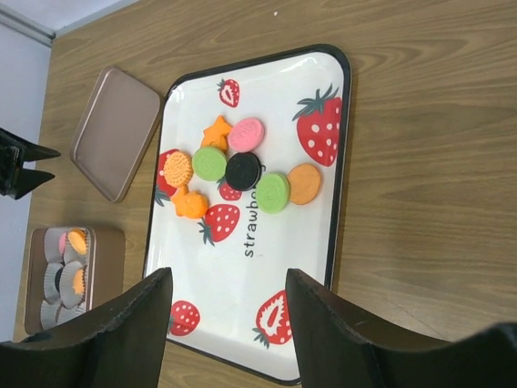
Q: Suppose the image is cut in two down the middle and only the left piece is saved. Is the lid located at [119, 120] in the saved piece?
[1] yes
[2] no
A: 1
Q: Excluding the object nearer the right edge of the view, which one remains, the pink cookie located at [247, 134] or the lid?
[1] the pink cookie
[2] the lid
A: 2
Q: With only the camera's flash as light, would the lid receive less flash light than the orange cookie located at [305, 178]?
[1] yes
[2] no
A: 1
